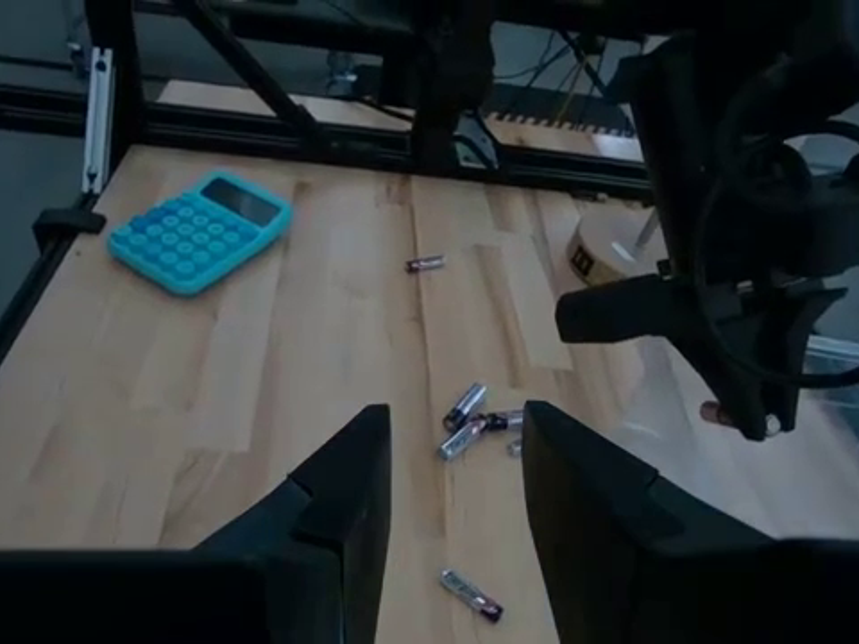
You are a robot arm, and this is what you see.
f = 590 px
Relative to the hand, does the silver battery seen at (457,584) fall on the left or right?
Easy: right.
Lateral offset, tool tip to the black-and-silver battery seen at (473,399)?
Around 56 millimeters right.
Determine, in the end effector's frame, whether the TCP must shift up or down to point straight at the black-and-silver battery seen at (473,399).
Move down.
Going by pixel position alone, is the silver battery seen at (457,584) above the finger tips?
No.
